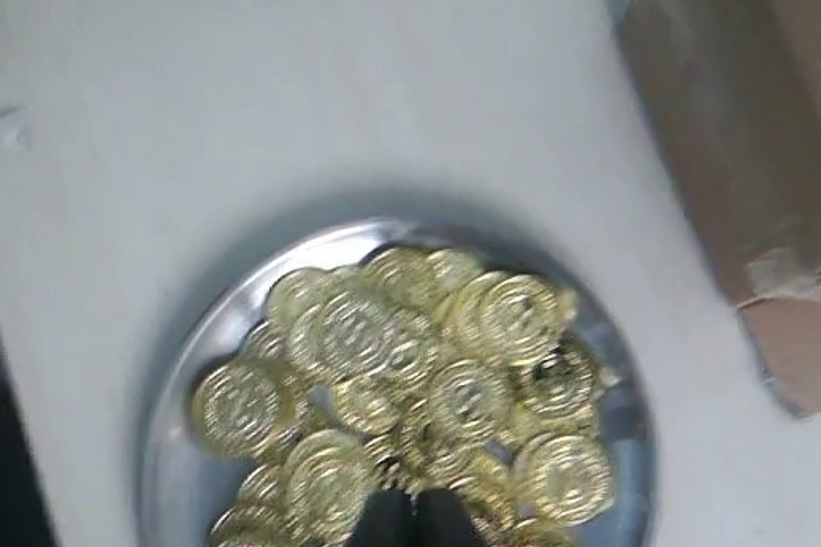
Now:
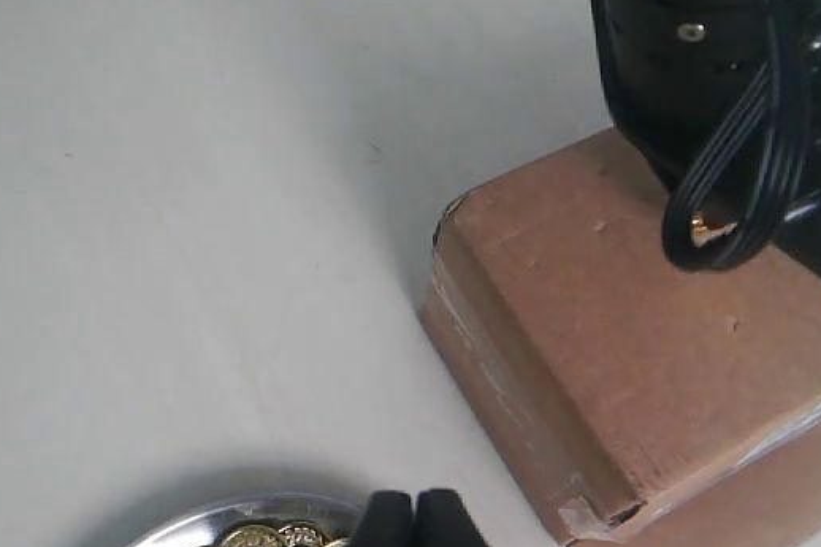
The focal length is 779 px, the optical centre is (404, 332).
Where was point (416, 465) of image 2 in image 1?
[583, 207]
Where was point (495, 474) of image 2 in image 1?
[668, 225]
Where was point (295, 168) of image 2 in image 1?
out of view
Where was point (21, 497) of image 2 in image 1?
[163, 192]
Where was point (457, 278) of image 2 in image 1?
out of view
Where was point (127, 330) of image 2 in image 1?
[271, 22]
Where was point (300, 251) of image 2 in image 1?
out of view
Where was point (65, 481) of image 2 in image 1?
[207, 181]
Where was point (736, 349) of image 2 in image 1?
out of view
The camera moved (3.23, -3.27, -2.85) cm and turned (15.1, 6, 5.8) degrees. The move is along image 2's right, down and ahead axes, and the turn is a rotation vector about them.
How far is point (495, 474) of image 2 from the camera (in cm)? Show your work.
Same point in image 1: (668, 225)
Lens distortion: small
With the camera's turn undone = (668, 225) rotated by (-15.1, -6, -5.8) degrees = (577, 410)
Shift in x = 577 - 495 = 82 px
Pixels from centre = 577 - 404 = 173 px
Depth = (focal length * move right - pixels from centre * move ahead) / shift = (779 * 3.23 - 173 * (-2.85)) / 82 = (2516.17 - (-493.05)) / 82 = 3009.22 / 82 = 36.7 cm
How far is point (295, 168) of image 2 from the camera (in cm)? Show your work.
Same point in image 1: out of view, so can't triangulate
Depth: about 42.9 cm
